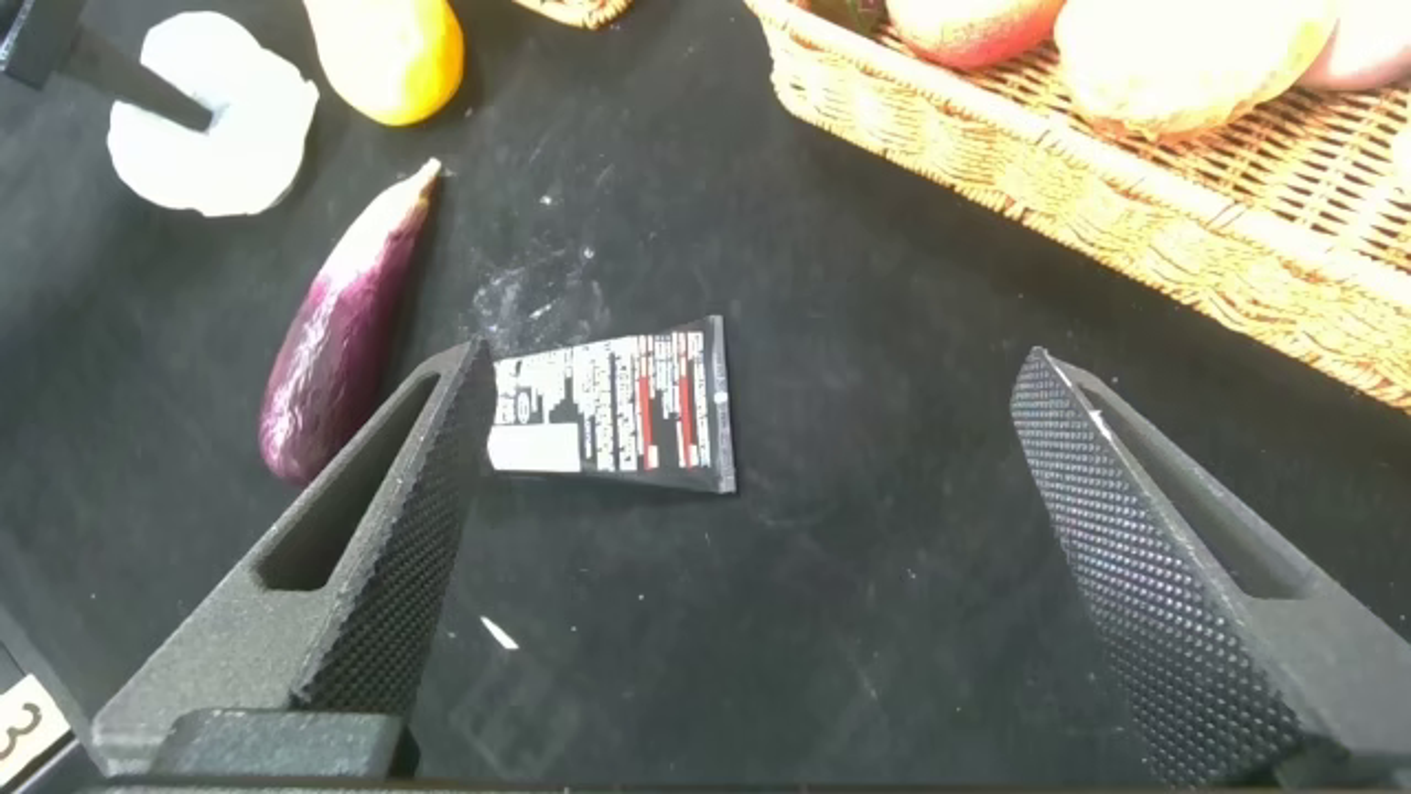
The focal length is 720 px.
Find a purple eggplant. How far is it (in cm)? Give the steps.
Position in the image: (320, 393)
Endpoints: (298, 484), (374, 201)
Apparent size = sqrt((374 - 298)**2 + (484 - 201)**2) = 293 px
Real size ~ 14.5 cm
Depth = focal length * real size / apparent size = 720 * 14.5 / 293 = 35.6 cm
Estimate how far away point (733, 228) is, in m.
0.321
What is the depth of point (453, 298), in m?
0.360
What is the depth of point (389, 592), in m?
0.083
